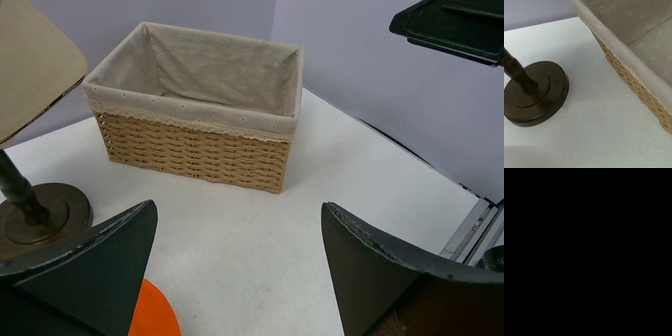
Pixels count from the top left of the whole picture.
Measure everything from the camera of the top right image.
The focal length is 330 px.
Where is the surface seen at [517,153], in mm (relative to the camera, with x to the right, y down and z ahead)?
(-136, 133, 643)

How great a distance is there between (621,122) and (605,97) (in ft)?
0.221

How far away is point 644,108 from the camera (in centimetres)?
58.3

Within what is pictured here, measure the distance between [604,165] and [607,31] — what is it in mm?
224

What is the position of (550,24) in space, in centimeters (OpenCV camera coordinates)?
(-9.2, -14.8, 83.7)

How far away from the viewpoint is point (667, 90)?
0.369 meters

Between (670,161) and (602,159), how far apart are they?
116 mm

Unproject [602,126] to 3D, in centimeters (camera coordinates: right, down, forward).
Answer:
(2.6, 7.6, 59.8)

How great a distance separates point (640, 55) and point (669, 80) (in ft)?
0.294

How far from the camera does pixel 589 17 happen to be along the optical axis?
0.506 meters

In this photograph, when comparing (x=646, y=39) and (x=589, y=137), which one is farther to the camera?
(x=646, y=39)

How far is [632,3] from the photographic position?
0.619m

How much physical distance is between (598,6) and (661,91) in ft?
0.877

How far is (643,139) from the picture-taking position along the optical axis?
1.799ft

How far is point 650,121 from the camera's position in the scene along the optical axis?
0.563m

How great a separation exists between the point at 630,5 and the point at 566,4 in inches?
9.11

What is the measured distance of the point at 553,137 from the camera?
629mm

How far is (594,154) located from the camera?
1.868ft

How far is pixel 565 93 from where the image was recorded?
67.2 centimetres
